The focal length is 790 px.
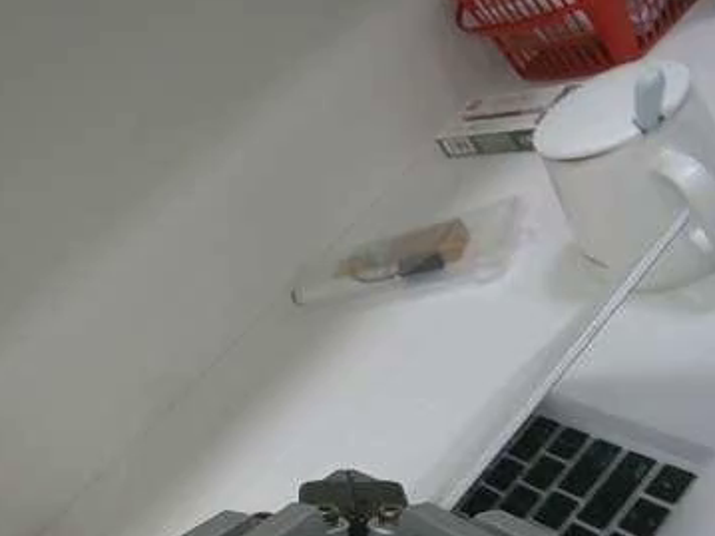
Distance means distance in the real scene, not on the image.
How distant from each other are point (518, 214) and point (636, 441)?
0.236m

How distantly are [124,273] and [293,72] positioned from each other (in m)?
0.225

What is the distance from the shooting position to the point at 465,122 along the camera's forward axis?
2.324 feet

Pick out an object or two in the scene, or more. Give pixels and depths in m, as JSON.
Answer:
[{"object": "white mug", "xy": [646, 184], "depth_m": 0.397}]

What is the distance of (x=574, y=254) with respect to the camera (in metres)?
0.507

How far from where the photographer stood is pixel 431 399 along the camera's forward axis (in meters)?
0.472

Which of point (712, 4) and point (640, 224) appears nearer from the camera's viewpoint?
point (640, 224)

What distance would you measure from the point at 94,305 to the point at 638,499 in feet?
1.418

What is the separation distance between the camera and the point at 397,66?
2.414ft

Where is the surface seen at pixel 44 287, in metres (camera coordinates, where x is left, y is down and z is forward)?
(0.240, 0.015, 0.587)

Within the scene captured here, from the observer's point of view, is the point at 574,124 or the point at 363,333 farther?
the point at 363,333

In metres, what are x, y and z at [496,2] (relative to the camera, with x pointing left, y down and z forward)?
(-0.117, -0.224, 0.684)

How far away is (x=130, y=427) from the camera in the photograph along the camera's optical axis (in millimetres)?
635

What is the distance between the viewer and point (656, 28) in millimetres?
668

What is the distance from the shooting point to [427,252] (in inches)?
22.90

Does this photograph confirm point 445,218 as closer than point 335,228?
Yes

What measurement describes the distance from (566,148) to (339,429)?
220 millimetres

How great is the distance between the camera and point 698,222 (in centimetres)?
38.7
